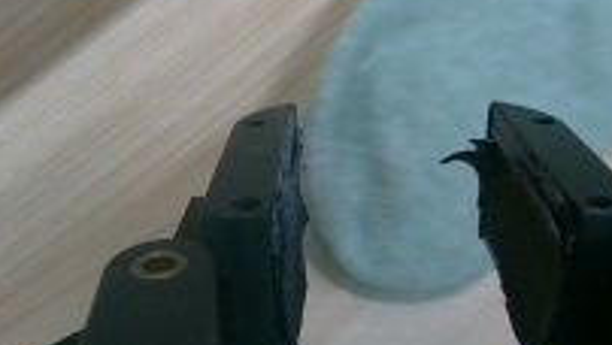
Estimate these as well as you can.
The camera's distance to the point at [543, 7] comes out to 18.3 cm.
The range from the camera to the point at [171, 252] is 7.8 cm.
The depth at the point at [604, 77] is 18.8 cm.
